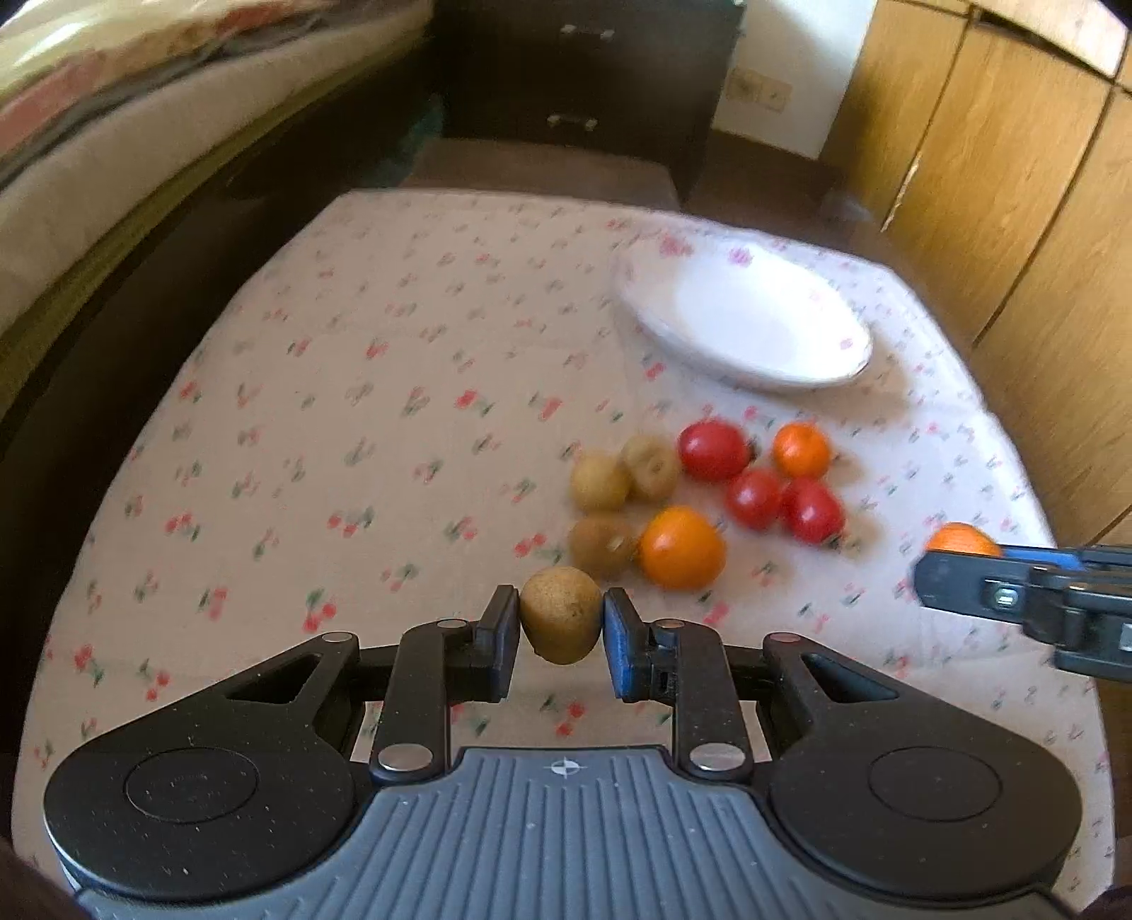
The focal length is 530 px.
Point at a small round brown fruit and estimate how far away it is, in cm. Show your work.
Pixel: (559, 599)
Edge pixels: (559, 664), (561, 566)
Size in the image = √((561 − 559)² + (664 − 566)²) = 98 px
Actual size ≈ 2.8 cm
Depth = focal length × actual size ÷ size in the image = 530 × 2.8 ÷ 98 = 15.1 cm
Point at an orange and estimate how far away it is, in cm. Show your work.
Pixel: (681, 554)
Edge pixels: (650, 521), (710, 581)
Size in the image = √((710 − 650)² + (581 − 521)²) = 85 px
Actual size ≈ 3.5 cm
Depth = focal length × actual size ÷ size in the image = 530 × 3.5 ÷ 85 = 21.8 cm
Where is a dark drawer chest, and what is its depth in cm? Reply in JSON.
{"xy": [627, 78], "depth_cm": 79.6}
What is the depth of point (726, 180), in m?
1.212
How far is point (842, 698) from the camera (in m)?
0.076
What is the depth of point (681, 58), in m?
0.753
